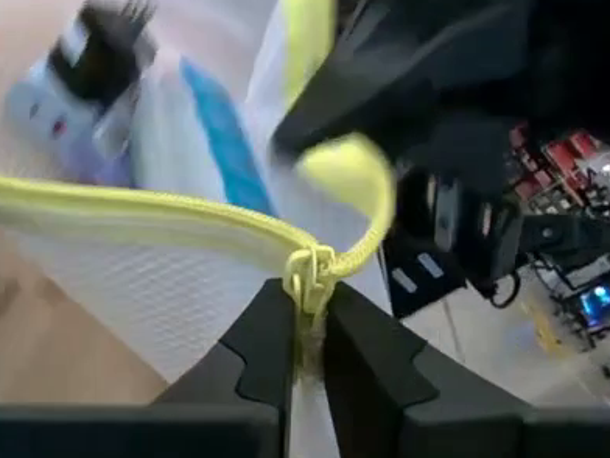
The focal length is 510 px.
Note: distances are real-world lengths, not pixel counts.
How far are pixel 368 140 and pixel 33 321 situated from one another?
5.56 inches

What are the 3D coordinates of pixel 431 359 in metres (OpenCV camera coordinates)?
(0.017, 0.018, 0.072)

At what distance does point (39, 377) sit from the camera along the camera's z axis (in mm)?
175

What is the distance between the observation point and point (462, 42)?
15.8 centimetres

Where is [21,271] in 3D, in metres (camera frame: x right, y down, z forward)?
(-0.114, 0.017, 0.191)

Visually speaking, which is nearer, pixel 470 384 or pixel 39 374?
pixel 470 384

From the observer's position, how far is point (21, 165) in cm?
22.1

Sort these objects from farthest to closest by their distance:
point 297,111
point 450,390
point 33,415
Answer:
1. point 297,111
2. point 450,390
3. point 33,415

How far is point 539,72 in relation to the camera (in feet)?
0.589

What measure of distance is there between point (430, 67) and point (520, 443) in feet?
0.455

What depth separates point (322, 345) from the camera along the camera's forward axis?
90 millimetres

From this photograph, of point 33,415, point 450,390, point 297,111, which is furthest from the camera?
point 297,111

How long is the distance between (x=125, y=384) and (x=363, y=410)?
0.524ft

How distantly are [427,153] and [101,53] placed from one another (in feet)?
0.508

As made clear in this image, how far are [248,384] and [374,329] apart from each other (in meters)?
0.026

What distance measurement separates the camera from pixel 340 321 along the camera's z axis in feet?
0.274

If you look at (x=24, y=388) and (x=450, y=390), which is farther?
(x=24, y=388)

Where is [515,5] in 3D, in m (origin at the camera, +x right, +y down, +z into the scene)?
(0.064, -0.068, 0.157)

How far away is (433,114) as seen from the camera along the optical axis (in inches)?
6.87

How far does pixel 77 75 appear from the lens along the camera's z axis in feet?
0.741

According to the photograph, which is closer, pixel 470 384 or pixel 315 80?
pixel 470 384

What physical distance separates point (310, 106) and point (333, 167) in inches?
1.09

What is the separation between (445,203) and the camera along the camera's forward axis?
8.82 inches
